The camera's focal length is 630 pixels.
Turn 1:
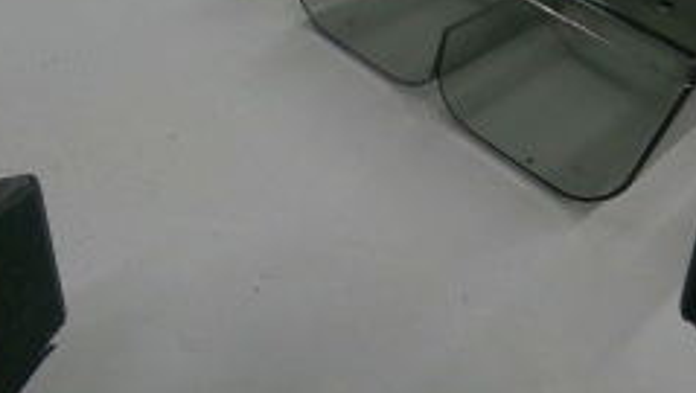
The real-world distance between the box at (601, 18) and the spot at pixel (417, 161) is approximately 5.8 cm.
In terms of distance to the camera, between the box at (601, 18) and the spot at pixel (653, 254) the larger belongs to the spot at pixel (653, 254).
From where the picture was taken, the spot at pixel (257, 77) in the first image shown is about 18.7 cm away.
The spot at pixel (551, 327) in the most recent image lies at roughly 13.8 cm from the camera.
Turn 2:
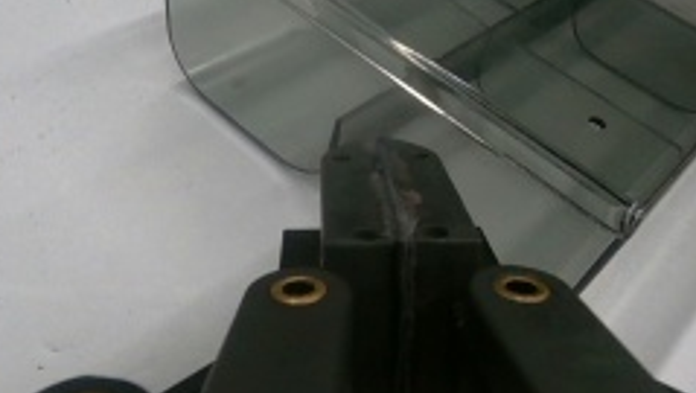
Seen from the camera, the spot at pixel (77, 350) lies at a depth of 11.8 cm.
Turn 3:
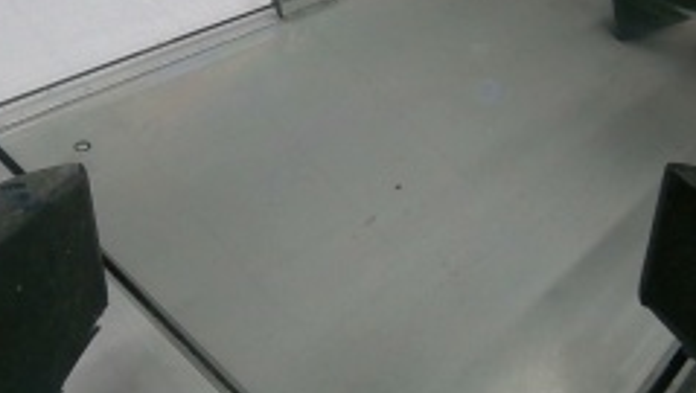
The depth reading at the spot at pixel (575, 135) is 18.1 cm.
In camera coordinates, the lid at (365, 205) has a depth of 14.4 cm.
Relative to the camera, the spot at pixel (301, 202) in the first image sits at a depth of 15.5 cm.
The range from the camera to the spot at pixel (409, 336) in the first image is 13.3 cm.
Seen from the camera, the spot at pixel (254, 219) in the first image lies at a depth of 15.0 cm.
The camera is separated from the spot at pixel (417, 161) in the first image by 16.9 cm.
